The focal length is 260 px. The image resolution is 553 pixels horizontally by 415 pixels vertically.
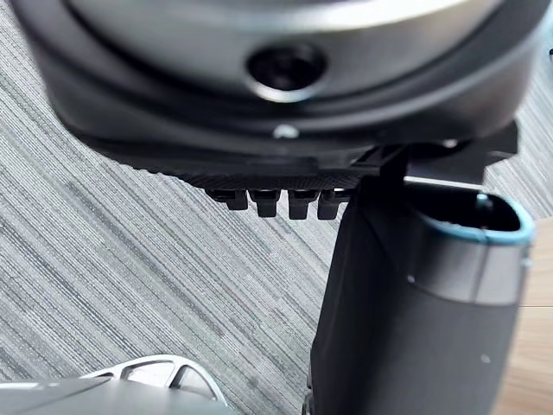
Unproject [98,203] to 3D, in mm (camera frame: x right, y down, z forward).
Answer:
(-373, -39, 516)

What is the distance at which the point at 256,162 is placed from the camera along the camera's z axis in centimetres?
5.8

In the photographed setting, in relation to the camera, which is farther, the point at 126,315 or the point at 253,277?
the point at 253,277

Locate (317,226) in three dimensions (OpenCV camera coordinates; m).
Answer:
(0.086, 0.011, 0.724)

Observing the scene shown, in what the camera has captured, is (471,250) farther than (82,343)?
No

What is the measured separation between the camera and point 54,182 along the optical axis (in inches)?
19.39

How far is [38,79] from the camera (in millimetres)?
515

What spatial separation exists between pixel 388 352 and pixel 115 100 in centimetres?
6.7

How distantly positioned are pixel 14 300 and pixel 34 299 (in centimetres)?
2.8

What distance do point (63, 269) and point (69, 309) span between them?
7.4 cm

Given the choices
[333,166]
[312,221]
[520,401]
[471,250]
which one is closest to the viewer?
[471,250]

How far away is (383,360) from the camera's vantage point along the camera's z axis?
48mm

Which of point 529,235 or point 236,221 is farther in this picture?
point 236,221

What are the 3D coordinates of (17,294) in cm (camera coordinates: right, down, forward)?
(-45.8, 12.0, 43.7)

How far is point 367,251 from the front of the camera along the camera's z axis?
0.181ft

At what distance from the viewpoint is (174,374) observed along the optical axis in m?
0.493

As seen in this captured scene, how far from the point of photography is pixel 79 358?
0.457 metres

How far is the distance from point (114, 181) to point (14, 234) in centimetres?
18.3

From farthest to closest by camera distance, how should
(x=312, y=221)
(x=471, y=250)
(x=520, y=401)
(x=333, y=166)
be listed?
(x=312, y=221) > (x=520, y=401) > (x=333, y=166) > (x=471, y=250)

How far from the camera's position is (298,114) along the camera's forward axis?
0.047m

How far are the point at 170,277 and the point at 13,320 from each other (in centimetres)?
25.0

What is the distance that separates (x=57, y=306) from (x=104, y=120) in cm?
57.7

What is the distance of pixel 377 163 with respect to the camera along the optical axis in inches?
2.37
